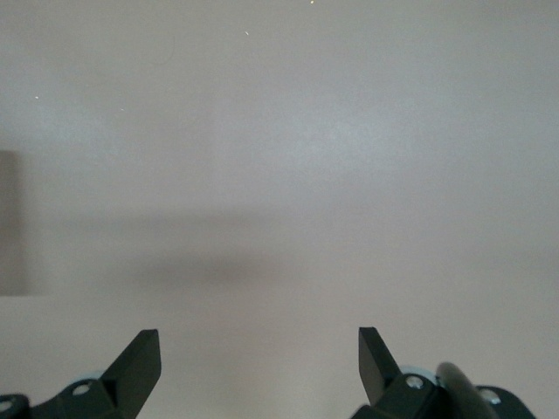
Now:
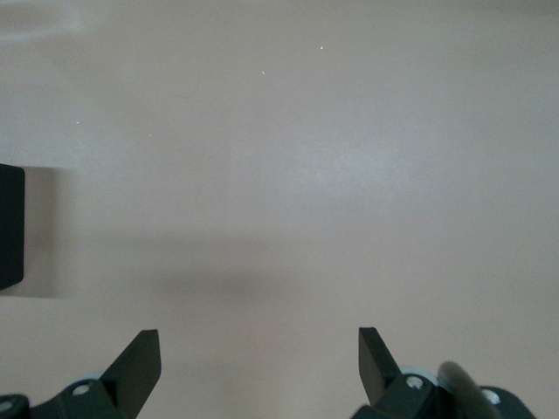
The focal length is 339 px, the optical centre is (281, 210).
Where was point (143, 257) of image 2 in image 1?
[125, 246]
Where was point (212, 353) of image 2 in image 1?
[207, 343]
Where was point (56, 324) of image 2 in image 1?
[34, 322]
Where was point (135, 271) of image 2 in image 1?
[117, 261]
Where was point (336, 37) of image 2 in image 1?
out of view
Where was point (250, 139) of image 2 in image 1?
[236, 109]
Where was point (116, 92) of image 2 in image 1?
[79, 61]
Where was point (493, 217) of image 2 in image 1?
[501, 186]
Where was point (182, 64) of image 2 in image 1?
[154, 25]
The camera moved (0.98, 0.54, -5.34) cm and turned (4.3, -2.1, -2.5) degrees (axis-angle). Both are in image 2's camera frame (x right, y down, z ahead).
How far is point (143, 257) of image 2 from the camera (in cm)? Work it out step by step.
Match in image 1: (125, 246)
Lens distortion: small
Without the rotation = (125, 246) rotated by (-4.3, 2.1, 2.5) degrees = (136, 265)
Disparity in y = 265 - 257 = 8 px, too small to triangulate
Depth by eye ≈ 64.5 cm
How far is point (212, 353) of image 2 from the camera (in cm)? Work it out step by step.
Match in image 1: (207, 343)
Lens distortion: small
Without the rotation = (207, 343) rotated by (-4.3, 2.1, 2.5) degrees = (211, 369)
Disparity in y = 369 - 353 = 16 px
Pixels from centre = 369 - 210 = 159 px
Depth = (focal length * move down - pixels from centre * move ahead) / disparity = (339 * 0.54 - 159 * (-5.34)) / 16 = (183.06 - (-849.06)) / 16 = 1032.12 / 16 = 64.5 cm
